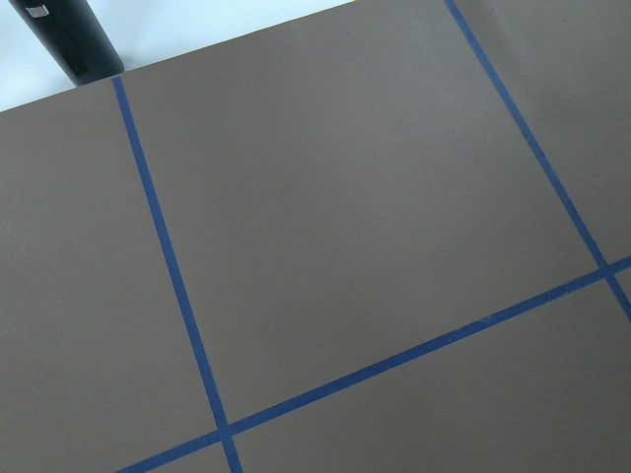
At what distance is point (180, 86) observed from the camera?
51.4 cm

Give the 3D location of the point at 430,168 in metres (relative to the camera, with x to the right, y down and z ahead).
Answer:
(0.122, -0.075, 0.489)

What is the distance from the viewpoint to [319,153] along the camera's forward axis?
19.38 inches

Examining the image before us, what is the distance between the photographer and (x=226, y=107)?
507 mm

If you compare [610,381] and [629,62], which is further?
[629,62]

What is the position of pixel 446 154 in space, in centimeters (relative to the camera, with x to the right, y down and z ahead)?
(14.0, -9.2, 49.4)

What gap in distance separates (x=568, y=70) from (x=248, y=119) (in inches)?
14.60

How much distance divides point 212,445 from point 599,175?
47.5cm

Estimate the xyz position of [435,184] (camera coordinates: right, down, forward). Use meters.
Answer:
(0.126, -0.057, 0.483)

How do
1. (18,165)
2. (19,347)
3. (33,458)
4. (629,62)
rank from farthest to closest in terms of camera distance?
(629,62) → (18,165) → (19,347) → (33,458)

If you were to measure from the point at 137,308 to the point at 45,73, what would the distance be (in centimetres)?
38.0

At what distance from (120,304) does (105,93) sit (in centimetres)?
24.1

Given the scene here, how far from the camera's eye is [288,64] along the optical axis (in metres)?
0.524

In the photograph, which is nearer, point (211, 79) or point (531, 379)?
point (531, 379)

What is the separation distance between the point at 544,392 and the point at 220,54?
489 millimetres

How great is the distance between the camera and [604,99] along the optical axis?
517 mm

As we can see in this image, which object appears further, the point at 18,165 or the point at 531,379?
the point at 18,165

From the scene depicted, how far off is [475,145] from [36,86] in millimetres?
559

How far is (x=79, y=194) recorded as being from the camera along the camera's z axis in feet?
1.557

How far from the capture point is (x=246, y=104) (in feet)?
1.667

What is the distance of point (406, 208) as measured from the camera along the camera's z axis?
0.475m

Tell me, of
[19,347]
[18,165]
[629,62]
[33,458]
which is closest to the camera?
[33,458]

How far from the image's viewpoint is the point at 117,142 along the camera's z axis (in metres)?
0.493
